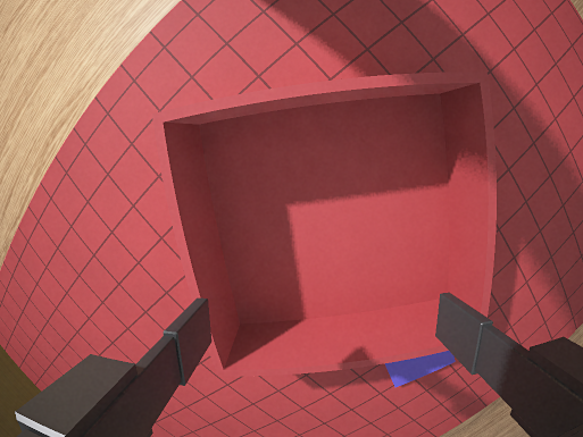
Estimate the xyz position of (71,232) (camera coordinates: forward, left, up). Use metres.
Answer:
(0.248, 0.209, -0.016)

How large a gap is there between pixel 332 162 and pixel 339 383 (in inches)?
8.10

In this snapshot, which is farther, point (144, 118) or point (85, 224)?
point (85, 224)

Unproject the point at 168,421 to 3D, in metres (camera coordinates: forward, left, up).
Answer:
(0.308, 0.149, -0.249)

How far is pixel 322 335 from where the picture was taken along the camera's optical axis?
8.84 inches

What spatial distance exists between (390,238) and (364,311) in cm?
6.5

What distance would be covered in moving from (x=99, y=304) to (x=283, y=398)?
0.21m

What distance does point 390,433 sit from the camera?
0.959ft

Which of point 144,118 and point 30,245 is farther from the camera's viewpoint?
point 30,245

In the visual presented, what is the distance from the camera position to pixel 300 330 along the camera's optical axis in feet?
0.77

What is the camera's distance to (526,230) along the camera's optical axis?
0.22 meters

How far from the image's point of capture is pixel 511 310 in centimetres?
24.4

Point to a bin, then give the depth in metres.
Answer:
[333,216], 0.226 metres

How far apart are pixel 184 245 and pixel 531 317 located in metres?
0.33

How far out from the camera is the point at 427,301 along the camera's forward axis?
9.45 inches

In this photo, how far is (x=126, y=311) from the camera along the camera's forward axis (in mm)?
265

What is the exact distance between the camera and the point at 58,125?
1.01 m
